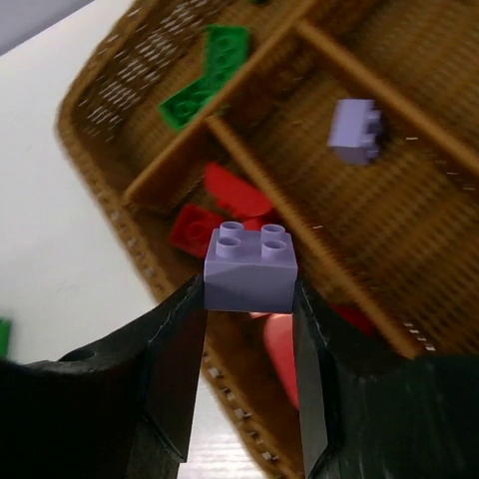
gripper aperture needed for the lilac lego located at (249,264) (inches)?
1.2 in.
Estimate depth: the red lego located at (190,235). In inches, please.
11.4 in.
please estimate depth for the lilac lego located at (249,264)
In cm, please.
13.3 cm.
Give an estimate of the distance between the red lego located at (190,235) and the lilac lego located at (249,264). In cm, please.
16.4 cm.
